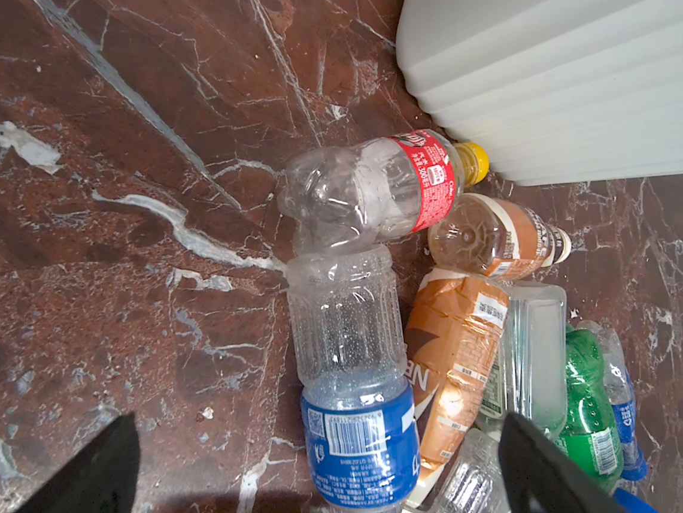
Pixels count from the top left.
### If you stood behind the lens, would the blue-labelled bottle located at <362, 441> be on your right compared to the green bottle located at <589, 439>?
no

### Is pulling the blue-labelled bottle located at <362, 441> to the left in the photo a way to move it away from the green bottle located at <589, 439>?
yes

